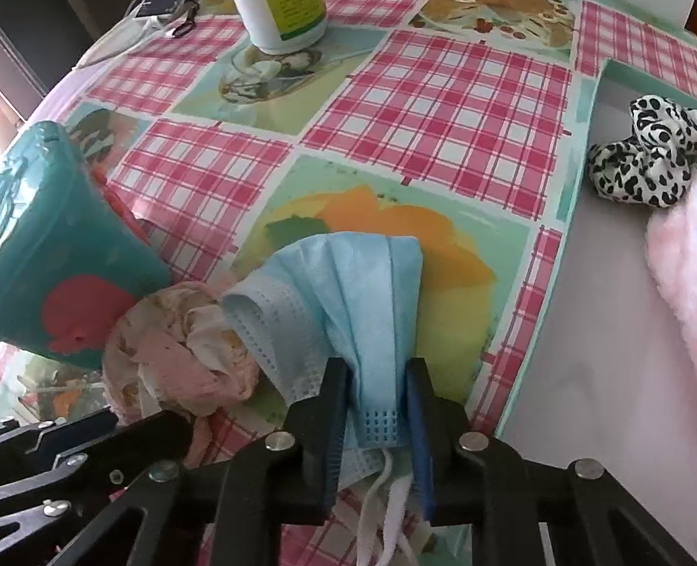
From the viewpoint of this photo, the point at (513, 50) is 0.19 m away.
Looking through the camera, the point at (89, 102) is about 0.25 m away.
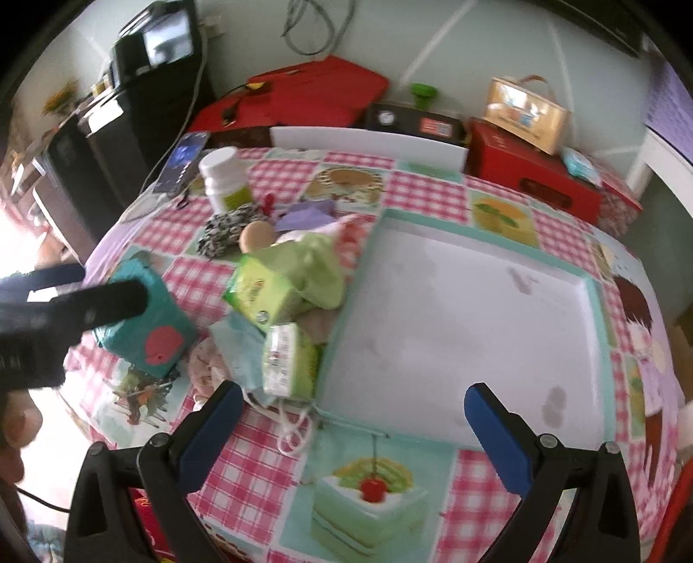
From the viewpoint of this photo, the point at (150, 176) is 0.50 m away.
Looking through the camera, the point at (328, 457) is about 0.19 m away.
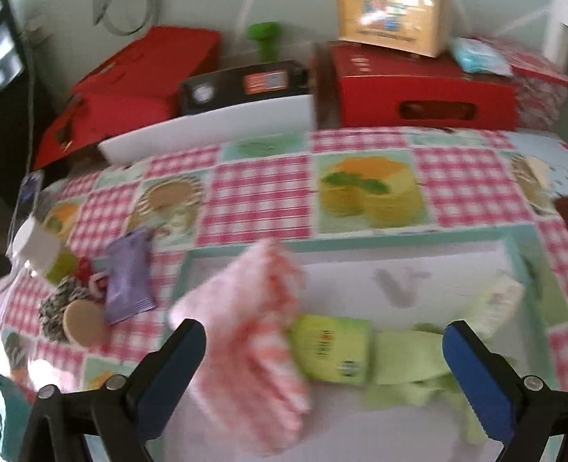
From the viewpoint of this photo, the point at (98, 159) is 0.63 m away.
Looking through the camera, the point at (310, 164) is about 0.33 m away.
